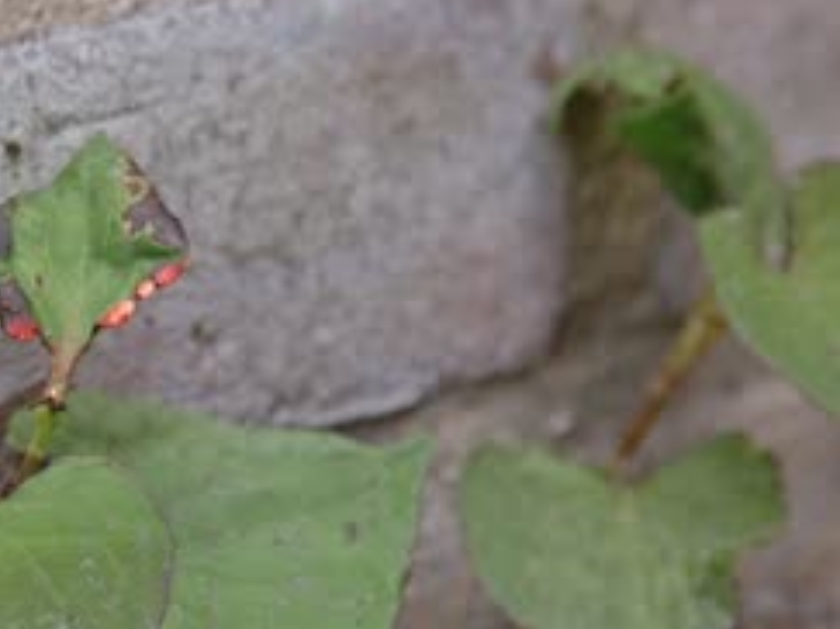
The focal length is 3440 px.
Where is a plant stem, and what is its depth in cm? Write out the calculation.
Position in the image: (672, 374)
Edge pixels: (613, 471), (713, 292)
Span in pixels = √((713 - 613)² + (471 - 292)²) = 205 px
Physical span ≈ 3.1 cm
Distance = focal length × physical span / span in pixels = 3440 × 3.1 / 205 = 52.0 cm
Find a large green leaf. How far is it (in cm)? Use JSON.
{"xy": [264, 544], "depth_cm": 45.3}
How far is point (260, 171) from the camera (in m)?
0.49
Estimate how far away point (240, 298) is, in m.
0.49
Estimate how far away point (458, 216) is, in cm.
51.5
